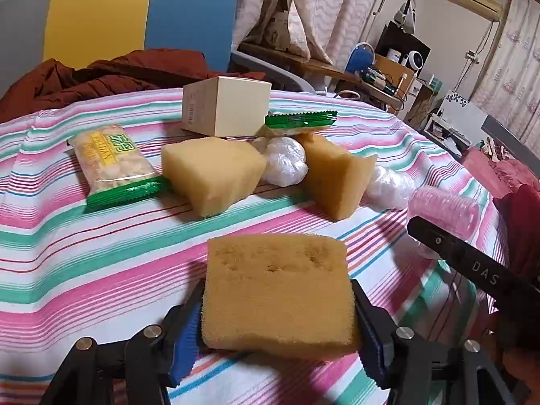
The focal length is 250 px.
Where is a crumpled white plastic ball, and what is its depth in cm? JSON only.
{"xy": [285, 160], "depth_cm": 18.9}
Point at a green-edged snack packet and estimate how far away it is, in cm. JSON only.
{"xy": [111, 167], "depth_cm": 14.4}
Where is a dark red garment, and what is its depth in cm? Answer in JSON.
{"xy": [94, 82], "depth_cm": 31.5}
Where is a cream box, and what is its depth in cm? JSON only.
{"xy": [226, 106], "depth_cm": 17.9}
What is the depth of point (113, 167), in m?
0.144
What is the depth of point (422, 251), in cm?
19.1
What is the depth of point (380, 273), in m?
0.170
